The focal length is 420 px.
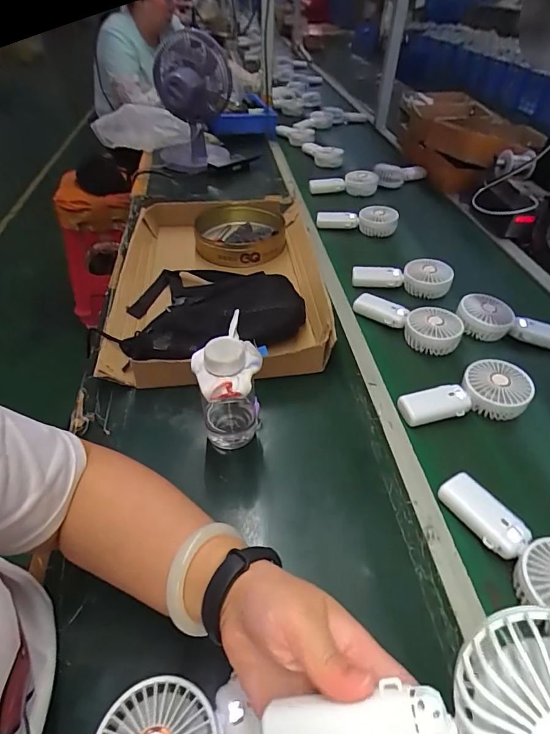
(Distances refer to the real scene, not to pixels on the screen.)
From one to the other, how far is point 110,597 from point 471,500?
39.1 centimetres

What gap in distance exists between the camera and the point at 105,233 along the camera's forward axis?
139.7 cm

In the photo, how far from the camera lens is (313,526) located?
45.7 centimetres

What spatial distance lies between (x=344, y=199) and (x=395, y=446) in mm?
789

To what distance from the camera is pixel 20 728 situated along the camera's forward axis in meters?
0.265

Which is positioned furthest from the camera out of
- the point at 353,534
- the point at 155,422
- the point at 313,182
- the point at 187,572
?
the point at 313,182

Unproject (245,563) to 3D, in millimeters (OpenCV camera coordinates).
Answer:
(-20, 135, 285)

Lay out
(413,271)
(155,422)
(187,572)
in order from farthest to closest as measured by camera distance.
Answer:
(413,271) → (155,422) → (187,572)

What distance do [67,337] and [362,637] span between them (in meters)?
2.225

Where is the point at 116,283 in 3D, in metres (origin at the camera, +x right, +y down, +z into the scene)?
(-0.308, -0.162, 0.810)

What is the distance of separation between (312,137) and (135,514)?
49.04 inches

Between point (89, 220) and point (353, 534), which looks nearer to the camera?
point (353, 534)

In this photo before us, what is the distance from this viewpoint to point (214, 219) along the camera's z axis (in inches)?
34.93

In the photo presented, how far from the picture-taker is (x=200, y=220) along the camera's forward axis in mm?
863

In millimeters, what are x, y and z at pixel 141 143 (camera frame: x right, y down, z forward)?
(-364, -611, 1139)

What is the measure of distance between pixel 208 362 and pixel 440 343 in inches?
15.44

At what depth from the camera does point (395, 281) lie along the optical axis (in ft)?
2.568

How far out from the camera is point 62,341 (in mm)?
2131

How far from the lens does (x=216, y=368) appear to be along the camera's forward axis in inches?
17.09

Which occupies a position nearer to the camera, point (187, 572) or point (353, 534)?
point (187, 572)

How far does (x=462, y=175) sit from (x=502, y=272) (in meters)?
0.359

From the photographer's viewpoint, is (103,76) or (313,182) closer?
(313,182)

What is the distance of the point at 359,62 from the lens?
206.6cm
